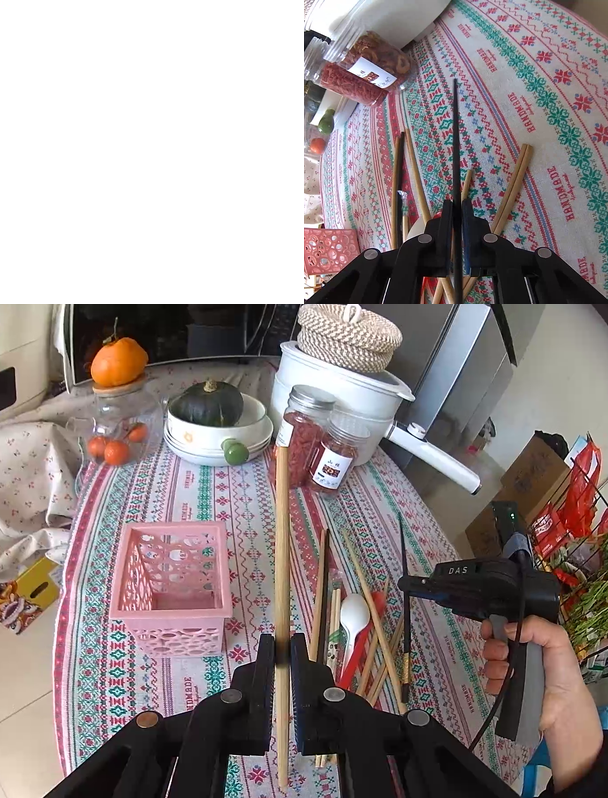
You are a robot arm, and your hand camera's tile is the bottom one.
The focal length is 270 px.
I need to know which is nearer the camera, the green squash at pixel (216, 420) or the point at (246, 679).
the point at (246, 679)

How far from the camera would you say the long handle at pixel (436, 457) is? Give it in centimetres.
44.1 centimetres

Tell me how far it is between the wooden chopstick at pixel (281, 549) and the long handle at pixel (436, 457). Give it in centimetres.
43.5 centimetres

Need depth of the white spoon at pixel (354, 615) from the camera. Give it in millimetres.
281 millimetres

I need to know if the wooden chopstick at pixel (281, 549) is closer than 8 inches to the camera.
yes

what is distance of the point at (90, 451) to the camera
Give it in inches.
12.2 inches

